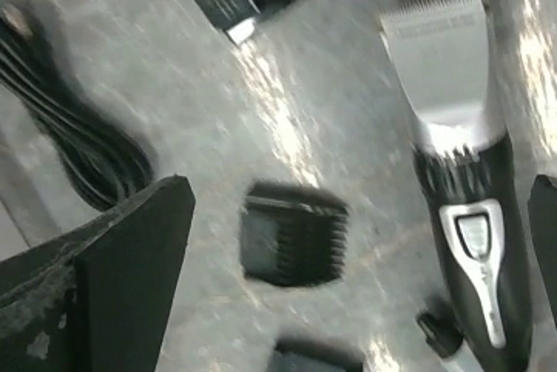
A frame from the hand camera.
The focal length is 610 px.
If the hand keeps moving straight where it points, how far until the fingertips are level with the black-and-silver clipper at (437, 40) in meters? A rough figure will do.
0.09
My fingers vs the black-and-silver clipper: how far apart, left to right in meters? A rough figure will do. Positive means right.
+0.03
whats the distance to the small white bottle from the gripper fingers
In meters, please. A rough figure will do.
0.18
